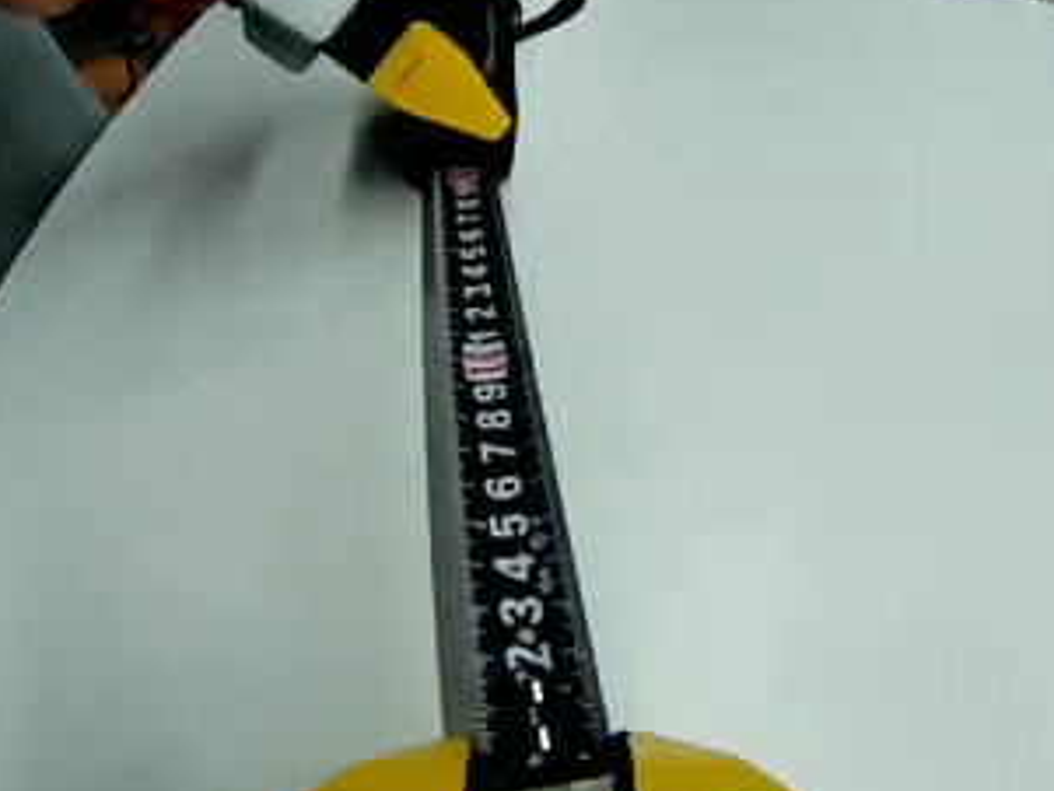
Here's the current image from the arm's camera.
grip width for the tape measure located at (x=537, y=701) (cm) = 2.6
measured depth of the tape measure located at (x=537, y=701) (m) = 0.122
